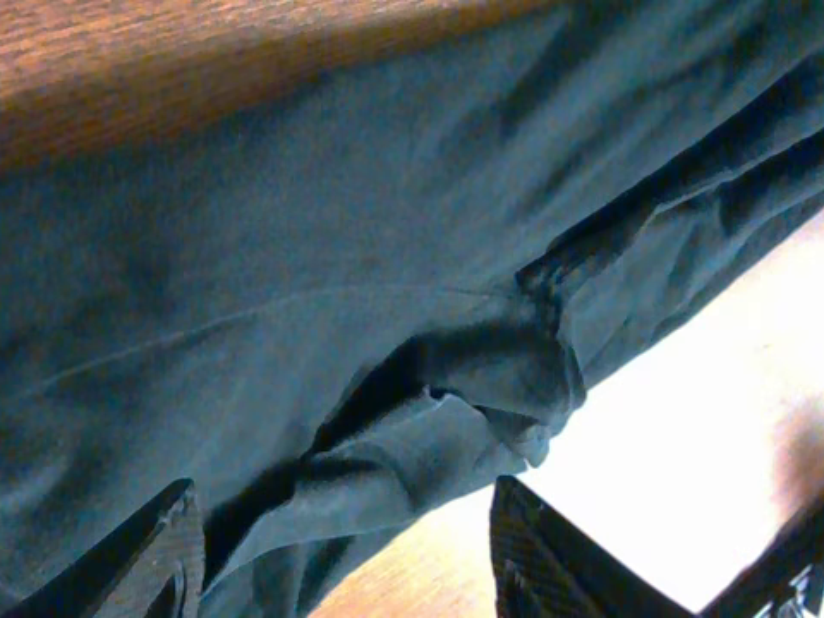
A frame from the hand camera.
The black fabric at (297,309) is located 6 cm from the end effector's fingertips.
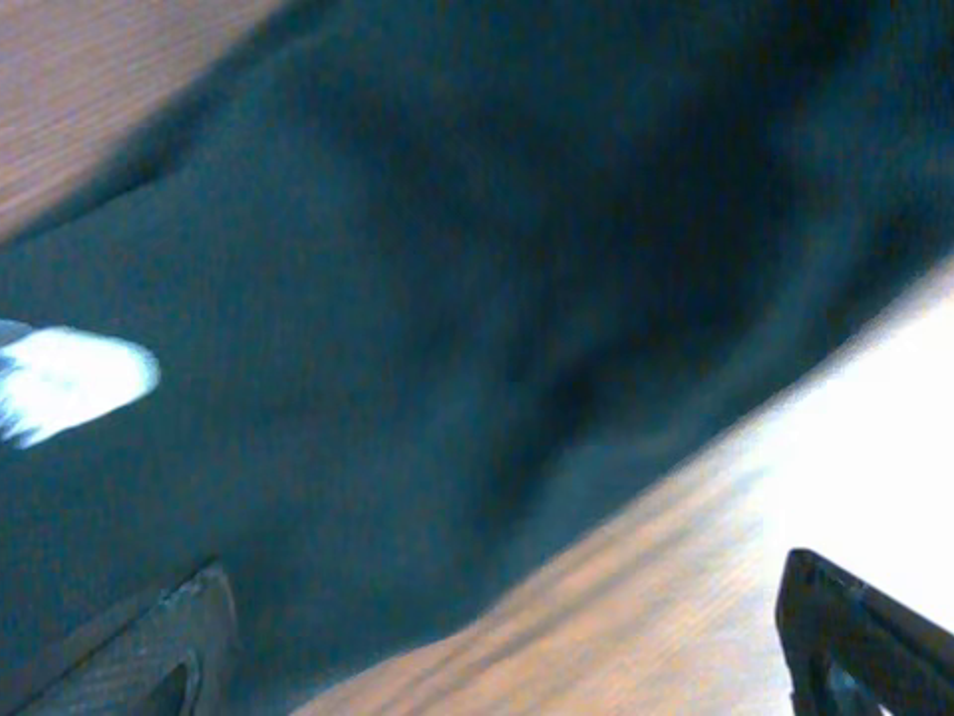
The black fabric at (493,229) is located 14 cm from the end effector's fingertips.
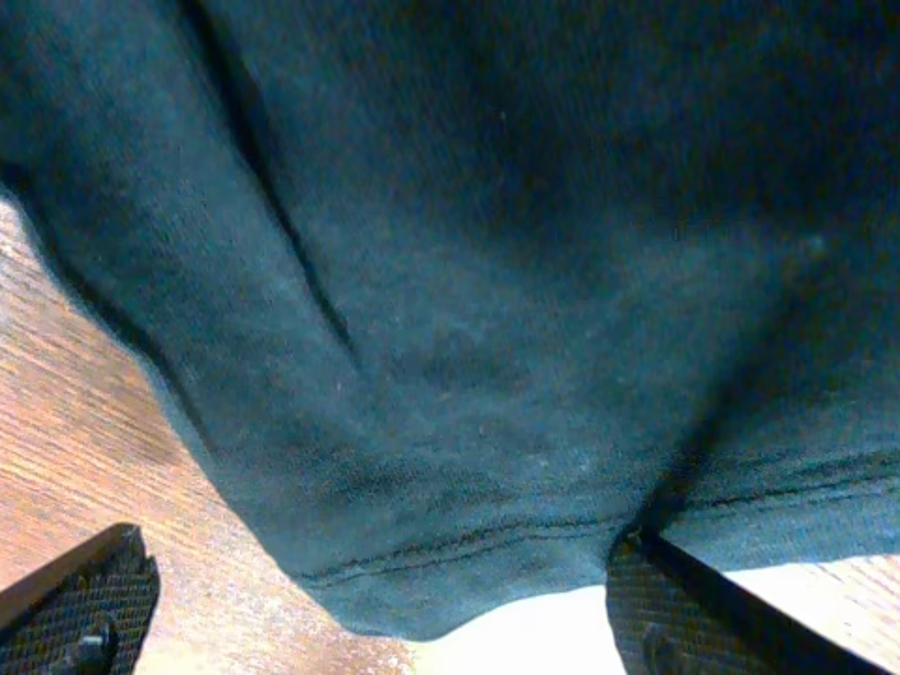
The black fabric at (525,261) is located 5 cm from the end effector's fingertips.
